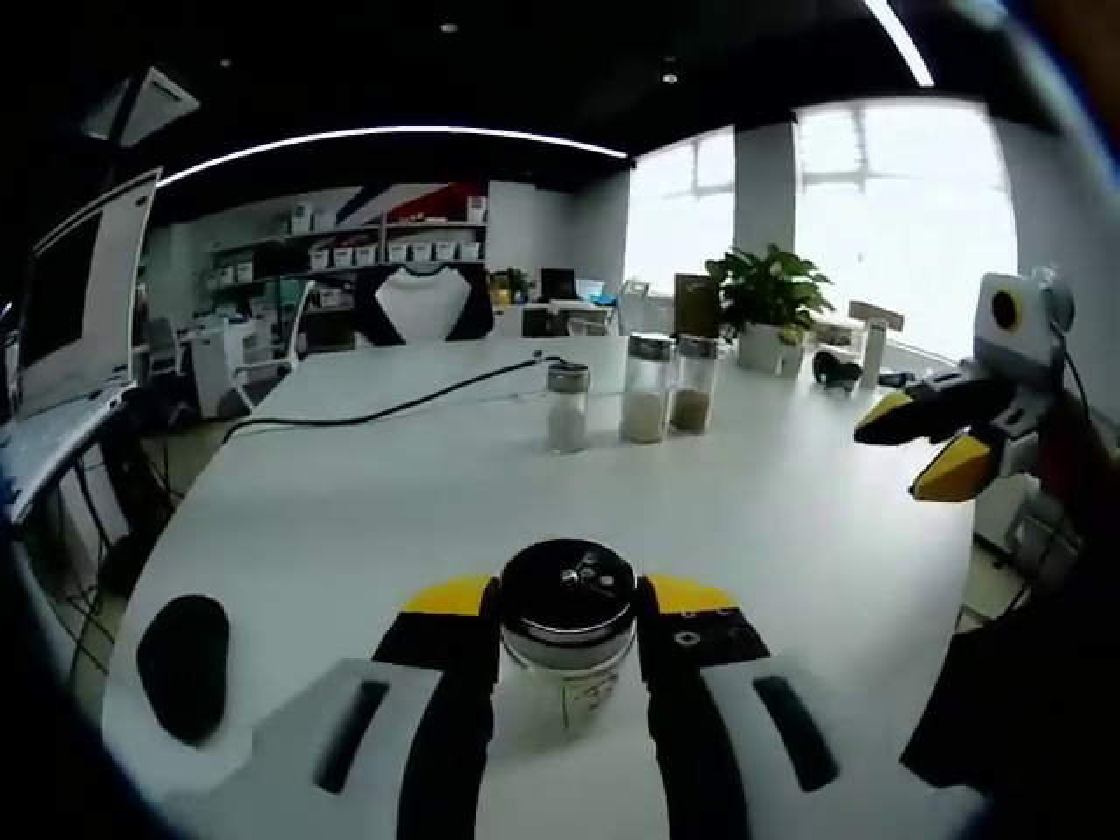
Sweeping across the picture rightward, which of the potted green plant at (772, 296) or the seasoning bottle at (569, 380) gets touched first?
the seasoning bottle
Scanning the image column by column from left to right, which do you reach first, the seasoning bottle at (569, 380) or the potted green plant?
the seasoning bottle
If the only one of the potted green plant and the seasoning bottle at (569, 380) left unmoved is the one nearest the lens, is the seasoning bottle at (569, 380) left unmoved?
yes
To touch the seasoning bottle at (569, 380), would the camera have to travel farther than the potted green plant is from it?
no
